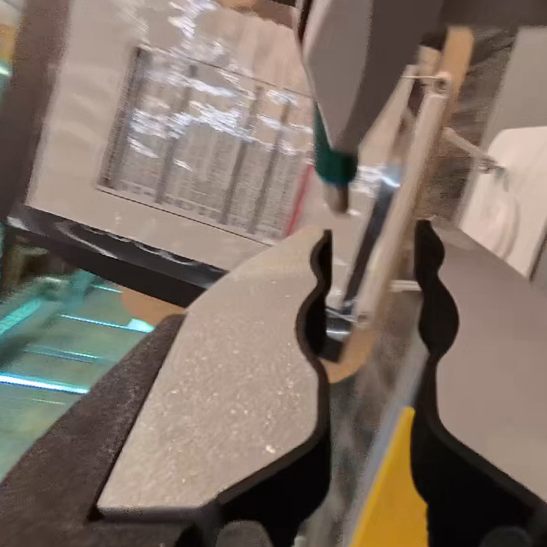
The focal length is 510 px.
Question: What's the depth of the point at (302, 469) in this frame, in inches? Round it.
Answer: 3 in

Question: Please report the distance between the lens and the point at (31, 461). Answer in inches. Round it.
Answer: 3 in

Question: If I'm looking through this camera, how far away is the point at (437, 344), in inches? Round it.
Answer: 4 in

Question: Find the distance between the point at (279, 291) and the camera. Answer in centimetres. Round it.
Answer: 10 cm

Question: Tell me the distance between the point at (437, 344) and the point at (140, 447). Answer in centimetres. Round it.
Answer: 6 cm

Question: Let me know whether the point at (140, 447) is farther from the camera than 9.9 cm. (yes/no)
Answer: no

